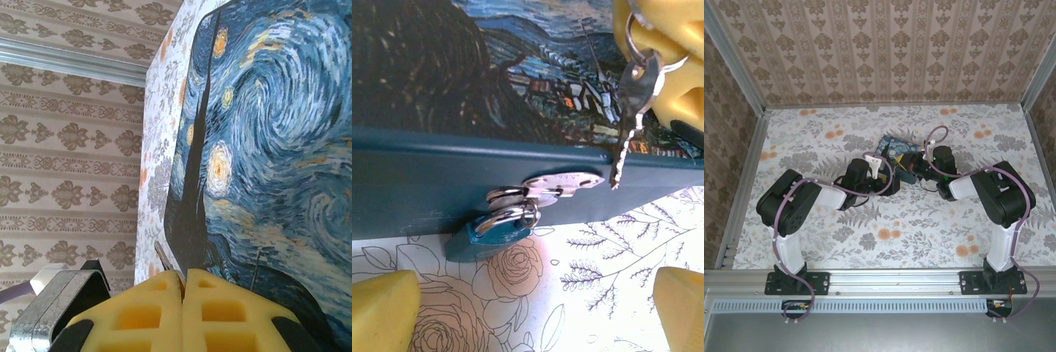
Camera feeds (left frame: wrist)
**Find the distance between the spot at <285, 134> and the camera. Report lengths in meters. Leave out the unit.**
0.079

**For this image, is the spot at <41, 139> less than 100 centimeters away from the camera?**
yes

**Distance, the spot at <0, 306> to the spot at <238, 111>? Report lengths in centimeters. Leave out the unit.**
71.7

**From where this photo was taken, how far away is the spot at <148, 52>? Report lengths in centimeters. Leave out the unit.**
67.6

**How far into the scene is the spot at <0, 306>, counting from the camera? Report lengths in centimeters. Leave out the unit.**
61.4

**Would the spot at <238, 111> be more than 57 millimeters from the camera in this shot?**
yes

